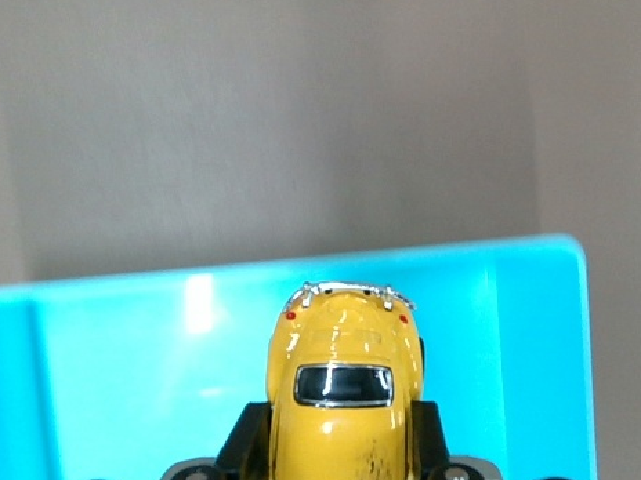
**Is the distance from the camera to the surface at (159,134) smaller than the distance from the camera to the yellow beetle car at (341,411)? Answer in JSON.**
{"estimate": false}

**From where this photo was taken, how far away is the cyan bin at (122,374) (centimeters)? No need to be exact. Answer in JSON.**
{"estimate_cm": 35}

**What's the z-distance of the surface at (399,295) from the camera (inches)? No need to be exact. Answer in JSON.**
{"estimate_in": 7}

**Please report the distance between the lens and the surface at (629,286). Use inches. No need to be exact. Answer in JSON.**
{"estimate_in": 14}

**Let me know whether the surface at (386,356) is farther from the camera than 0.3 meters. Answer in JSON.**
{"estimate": false}

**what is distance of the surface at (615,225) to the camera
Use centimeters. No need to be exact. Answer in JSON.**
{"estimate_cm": 36}

